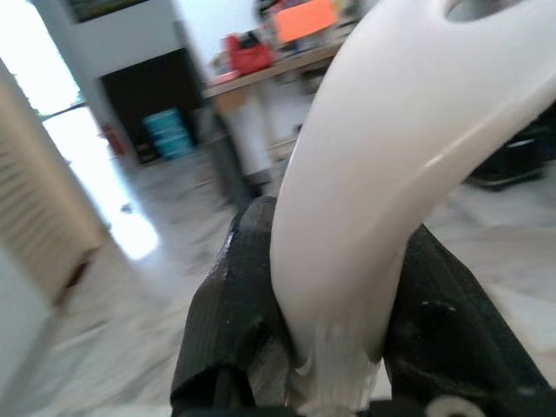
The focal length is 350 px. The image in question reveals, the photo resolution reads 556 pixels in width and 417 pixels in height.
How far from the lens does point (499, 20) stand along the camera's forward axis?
0.068m

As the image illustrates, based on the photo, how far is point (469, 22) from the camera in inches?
2.81

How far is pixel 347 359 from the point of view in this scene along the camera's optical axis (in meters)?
0.074

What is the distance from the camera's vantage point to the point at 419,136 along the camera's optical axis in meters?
0.075

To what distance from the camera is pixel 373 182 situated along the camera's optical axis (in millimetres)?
82

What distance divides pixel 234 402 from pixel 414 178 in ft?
0.212

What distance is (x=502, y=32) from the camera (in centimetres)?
6.7

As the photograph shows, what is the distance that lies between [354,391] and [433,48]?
0.077 m

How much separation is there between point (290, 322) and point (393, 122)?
0.049m

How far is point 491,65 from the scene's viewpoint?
0.068m

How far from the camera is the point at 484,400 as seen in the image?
0.084m

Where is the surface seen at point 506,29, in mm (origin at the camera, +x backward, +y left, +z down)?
(-67, -43, -33)

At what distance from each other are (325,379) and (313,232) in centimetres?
3.4

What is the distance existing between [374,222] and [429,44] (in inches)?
1.60

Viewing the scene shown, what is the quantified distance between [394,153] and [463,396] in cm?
6.2

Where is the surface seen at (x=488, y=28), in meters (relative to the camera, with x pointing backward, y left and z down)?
(-0.068, -0.041, -0.034)

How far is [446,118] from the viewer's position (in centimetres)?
7.2

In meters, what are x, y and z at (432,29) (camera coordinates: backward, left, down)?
(-0.073, -0.032, -0.037)
